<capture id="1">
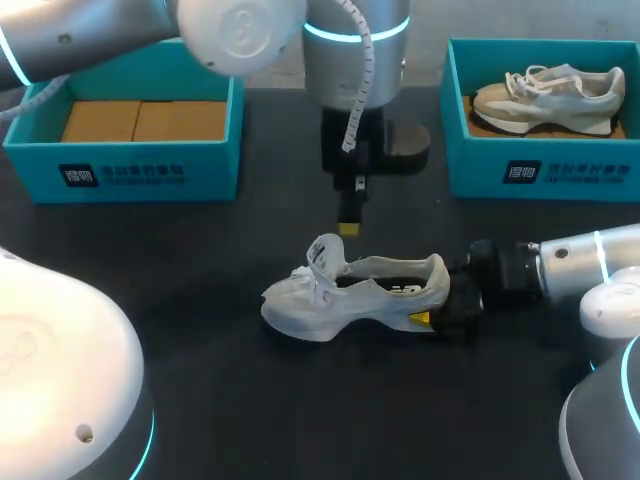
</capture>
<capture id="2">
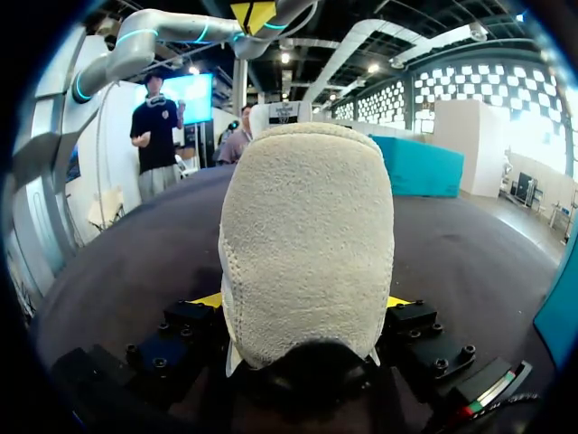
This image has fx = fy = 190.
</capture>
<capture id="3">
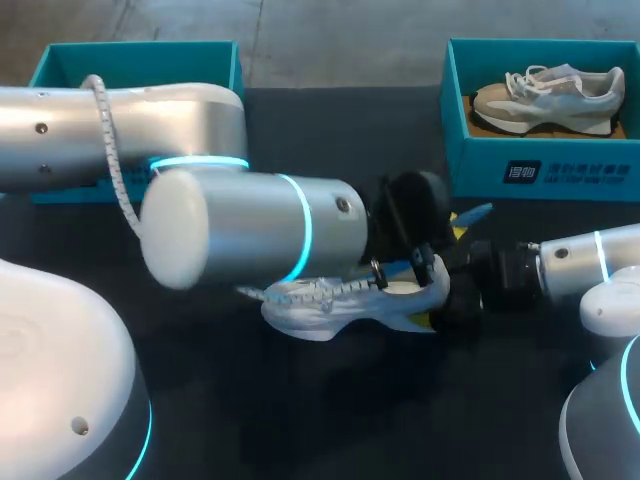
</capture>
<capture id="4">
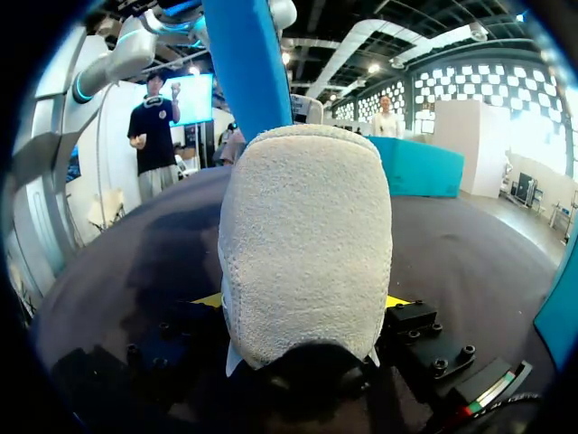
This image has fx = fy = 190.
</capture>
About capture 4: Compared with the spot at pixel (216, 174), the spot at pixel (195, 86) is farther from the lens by 870 mm.
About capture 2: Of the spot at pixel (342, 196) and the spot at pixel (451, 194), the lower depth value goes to the spot at pixel (342, 196).
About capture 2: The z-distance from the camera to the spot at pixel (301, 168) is 63 mm.
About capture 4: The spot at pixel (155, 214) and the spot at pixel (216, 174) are 398 mm apart.
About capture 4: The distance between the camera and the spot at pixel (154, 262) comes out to 179 mm.
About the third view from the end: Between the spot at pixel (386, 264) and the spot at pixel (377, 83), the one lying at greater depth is the spot at pixel (377, 83).
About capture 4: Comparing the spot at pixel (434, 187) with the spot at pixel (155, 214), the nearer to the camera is the spot at pixel (155, 214).
